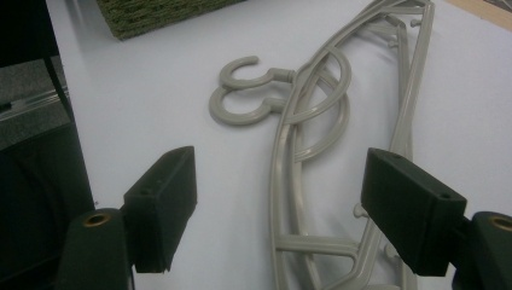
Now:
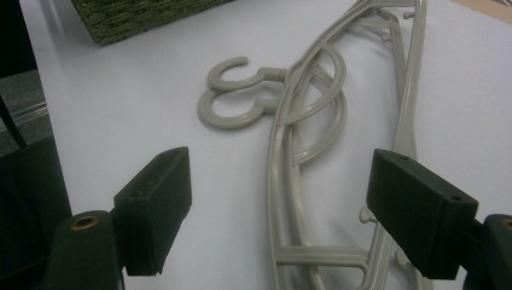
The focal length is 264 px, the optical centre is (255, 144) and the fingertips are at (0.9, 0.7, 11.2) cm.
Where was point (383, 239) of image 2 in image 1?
[373, 233]
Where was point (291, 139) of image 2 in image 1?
[295, 138]
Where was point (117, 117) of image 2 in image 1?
[134, 111]
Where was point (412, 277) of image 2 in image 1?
[398, 268]
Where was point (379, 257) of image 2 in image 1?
[368, 248]
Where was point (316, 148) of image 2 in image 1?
[319, 146]
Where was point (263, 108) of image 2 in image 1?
[271, 106]
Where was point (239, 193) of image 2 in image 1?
[245, 186]
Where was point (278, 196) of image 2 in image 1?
[280, 190]
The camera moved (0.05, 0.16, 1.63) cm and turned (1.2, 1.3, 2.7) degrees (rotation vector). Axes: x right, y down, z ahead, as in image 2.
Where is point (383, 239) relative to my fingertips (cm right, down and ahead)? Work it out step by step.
In image 1: (373, 233)
Lens distortion: small
With the camera's turn undone = (373, 233) rotated by (-1.2, -1.3, -2.7) degrees = (371, 233)
Parallax in x = 371 - 383 = -12 px
Pixels from centre = 371 - 255 = 116 px
Depth = (focal length * move right - pixels from centre * move ahead) / parallax = (264 * 0.05 - 116 * 1.63) / (-12) = (13.2 - 189.08) / (-12) = -175.88 / (-12) = 14.7 cm
Right of the camera = (x - centre x) * depth / focal length = (383 - 255) * 14.7 / 264 = 7.1 cm
Down from the camera = (y - centre y) * depth / focal length = (239 - 144) * 14.7 / 264 = 5.3 cm
Offset = (right, down, depth) - fingertips = (7.1, 5.3, 14.7) - (0.9, 0.7, 11.2) = (6.2, 4.6, 3.5) cm
If I closed now, would that point be between the fingertips? no
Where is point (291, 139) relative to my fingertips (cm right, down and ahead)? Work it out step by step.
In image 1: (295, 138)
Lens distortion: small
With the camera's turn undone = (295, 138) rotated by (-1.2, -1.3, -2.7) degrees = (289, 142)
Parallax in y = 142 - 139 = 3 px, too small to triangulate
Depth: about 21.2 cm
Right of the camera = (x - centre x) * depth / focal length = (291 - 255) * 21.2 / 264 = 2.9 cm
Down from the camera = (y - centre y) * depth / focal length = (139 - 144) * 21.2 / 264 = -0.4 cm
Offset = (right, down, depth) - fingertips = (2.9, -0.4, 21.2) - (0.9, 0.7, 11.2) = (2.0, -1.1, 10.0) cm
If I closed now, would that point be between the fingertips? no
